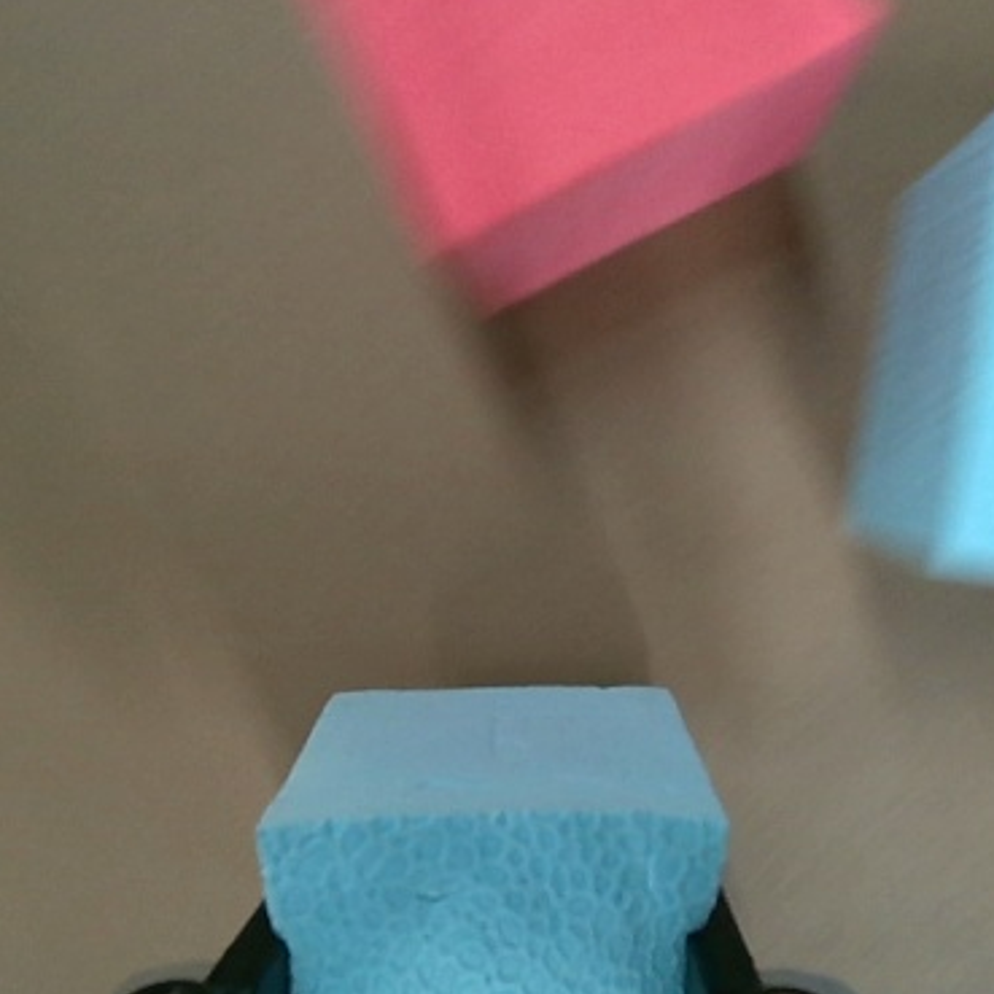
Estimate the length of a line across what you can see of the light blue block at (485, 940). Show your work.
True size ≈ 5.0 cm
Edges: (286, 940), (682, 940)
Apparent size = 682 - 286 = 396 px
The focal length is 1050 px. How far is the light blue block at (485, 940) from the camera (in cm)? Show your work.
Distance = focal length × true size / apparent size = 1050 × 5.0 / 396 = 13.3 cm
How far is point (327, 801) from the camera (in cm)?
13.5
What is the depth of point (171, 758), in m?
0.20
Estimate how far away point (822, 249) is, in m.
0.19
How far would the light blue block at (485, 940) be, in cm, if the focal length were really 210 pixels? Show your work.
Distance = focal length × true size / apparent size = 210 × 5.0 / 396 = 2.7 cm
